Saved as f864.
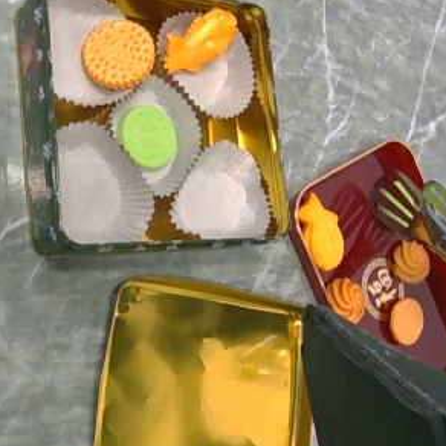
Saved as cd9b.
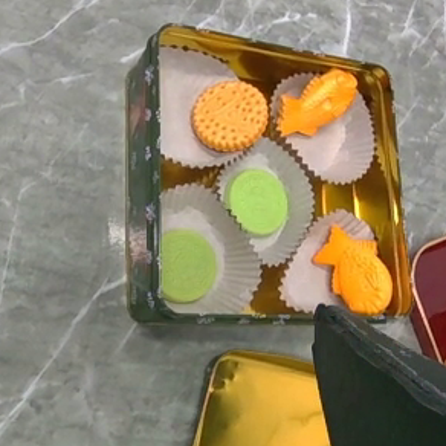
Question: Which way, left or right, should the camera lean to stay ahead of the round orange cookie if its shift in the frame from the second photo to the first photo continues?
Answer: left

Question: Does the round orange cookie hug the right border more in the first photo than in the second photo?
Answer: no

